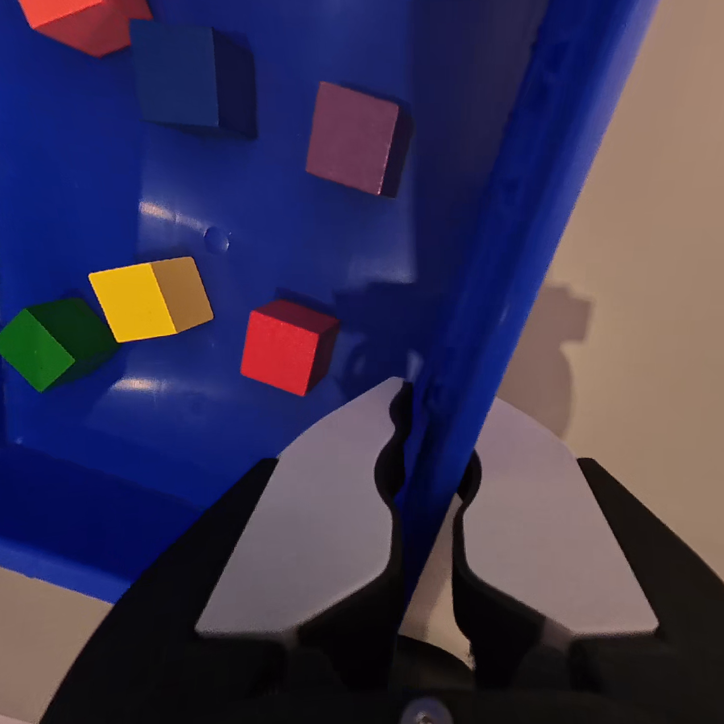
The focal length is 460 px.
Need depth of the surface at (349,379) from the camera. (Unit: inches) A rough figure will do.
8 inches
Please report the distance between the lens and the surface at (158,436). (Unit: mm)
227 millimetres
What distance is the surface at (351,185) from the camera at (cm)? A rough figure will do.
15 centimetres
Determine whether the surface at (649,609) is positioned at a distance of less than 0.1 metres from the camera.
yes
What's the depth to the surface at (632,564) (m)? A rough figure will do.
0.06 metres
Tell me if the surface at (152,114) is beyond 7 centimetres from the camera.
yes
